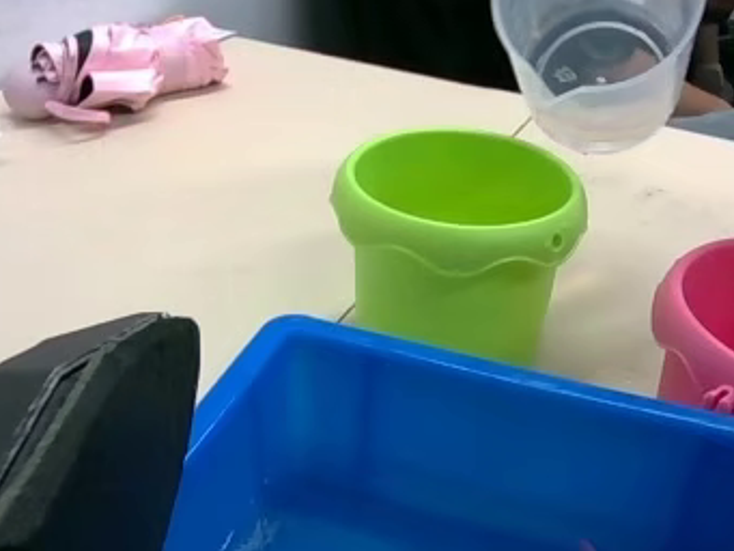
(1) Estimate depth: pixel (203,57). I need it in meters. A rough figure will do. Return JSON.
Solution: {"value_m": 0.70}
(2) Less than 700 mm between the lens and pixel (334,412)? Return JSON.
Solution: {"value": true}
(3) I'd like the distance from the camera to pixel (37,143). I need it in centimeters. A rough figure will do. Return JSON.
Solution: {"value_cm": 63}
